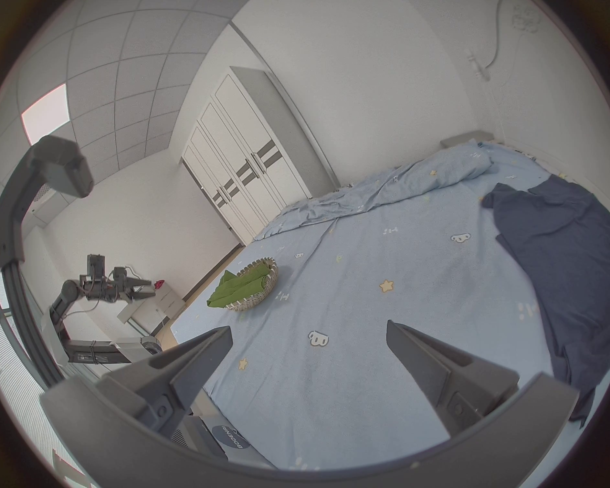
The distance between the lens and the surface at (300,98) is 4.6 feet.
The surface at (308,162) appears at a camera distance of 5.3 feet.
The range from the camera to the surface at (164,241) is 8.9 feet.
